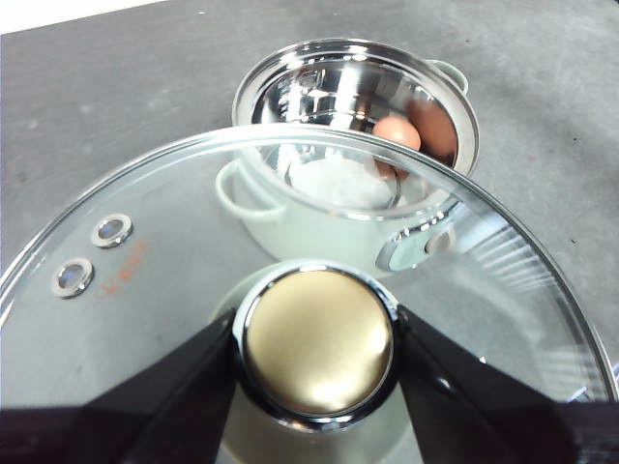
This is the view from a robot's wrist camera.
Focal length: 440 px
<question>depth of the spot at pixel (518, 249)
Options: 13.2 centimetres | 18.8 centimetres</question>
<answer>18.8 centimetres</answer>
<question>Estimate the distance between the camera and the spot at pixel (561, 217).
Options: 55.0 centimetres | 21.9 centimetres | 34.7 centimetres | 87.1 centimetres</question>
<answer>55.0 centimetres</answer>
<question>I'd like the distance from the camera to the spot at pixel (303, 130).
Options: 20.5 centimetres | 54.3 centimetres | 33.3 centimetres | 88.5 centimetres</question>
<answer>20.5 centimetres</answer>
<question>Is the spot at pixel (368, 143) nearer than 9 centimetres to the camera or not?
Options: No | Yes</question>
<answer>No</answer>
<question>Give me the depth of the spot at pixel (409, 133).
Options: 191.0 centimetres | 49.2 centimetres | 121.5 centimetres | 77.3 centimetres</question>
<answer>49.2 centimetres</answer>
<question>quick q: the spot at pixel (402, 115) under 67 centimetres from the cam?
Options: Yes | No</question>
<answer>Yes</answer>
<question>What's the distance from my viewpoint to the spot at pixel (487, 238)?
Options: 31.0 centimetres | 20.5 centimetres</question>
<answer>20.5 centimetres</answer>
